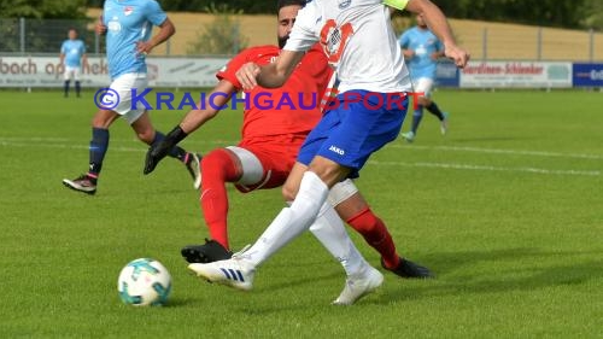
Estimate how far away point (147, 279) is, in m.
6.715
